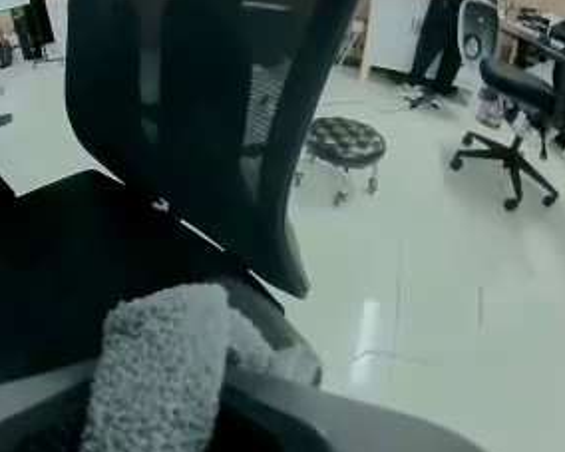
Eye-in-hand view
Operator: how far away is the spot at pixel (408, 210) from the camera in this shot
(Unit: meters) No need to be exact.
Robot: 1.36 meters
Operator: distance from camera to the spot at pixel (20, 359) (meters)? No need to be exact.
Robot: 0.24 meters
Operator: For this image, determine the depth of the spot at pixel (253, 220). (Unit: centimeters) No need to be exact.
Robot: 29 centimeters
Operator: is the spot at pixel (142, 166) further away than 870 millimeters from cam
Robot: No
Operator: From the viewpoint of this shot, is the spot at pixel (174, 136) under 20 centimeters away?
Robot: No
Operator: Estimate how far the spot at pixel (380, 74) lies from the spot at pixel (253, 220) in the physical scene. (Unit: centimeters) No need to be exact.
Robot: 298 centimeters
